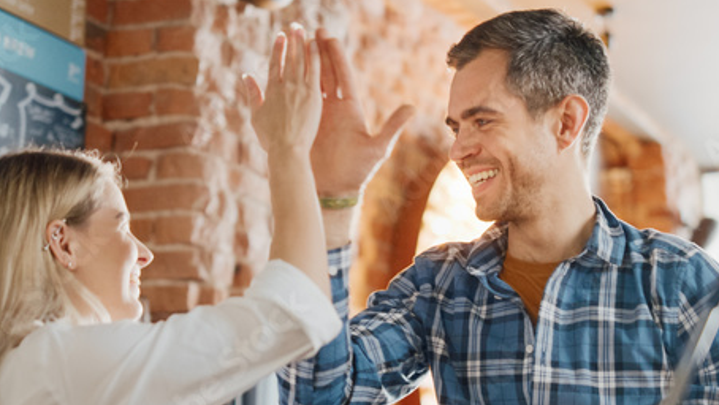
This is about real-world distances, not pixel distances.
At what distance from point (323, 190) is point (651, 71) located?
14.1ft

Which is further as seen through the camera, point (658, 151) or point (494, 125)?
point (658, 151)

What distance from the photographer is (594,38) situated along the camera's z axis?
1.83 meters

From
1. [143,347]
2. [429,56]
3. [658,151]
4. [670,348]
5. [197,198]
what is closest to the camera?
[143,347]

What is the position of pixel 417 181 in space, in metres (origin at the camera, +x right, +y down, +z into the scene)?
(0.21, -0.07, 4.36)

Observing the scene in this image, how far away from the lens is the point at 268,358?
127 cm

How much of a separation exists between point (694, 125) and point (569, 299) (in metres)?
5.06

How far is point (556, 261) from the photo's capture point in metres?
1.71

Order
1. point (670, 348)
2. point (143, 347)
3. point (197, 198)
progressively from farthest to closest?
point (197, 198), point (670, 348), point (143, 347)

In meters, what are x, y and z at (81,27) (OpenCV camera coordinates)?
(-0.70, -0.44, 3.08)

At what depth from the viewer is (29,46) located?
291cm

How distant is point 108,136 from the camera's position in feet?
10.1

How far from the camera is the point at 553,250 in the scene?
5.64 feet

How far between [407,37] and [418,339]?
9.95 feet

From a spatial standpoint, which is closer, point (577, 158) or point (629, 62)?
point (577, 158)

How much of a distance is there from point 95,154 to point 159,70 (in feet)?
4.19

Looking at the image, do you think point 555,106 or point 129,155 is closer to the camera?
point 555,106

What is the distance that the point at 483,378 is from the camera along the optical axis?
5.22 feet

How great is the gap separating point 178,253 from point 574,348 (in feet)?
4.94

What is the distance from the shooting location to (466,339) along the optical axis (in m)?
1.63

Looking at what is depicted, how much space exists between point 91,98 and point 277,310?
1954mm

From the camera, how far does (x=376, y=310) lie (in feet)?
5.56

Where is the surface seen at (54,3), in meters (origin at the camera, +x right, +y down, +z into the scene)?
(-0.75, -0.48, 3.01)
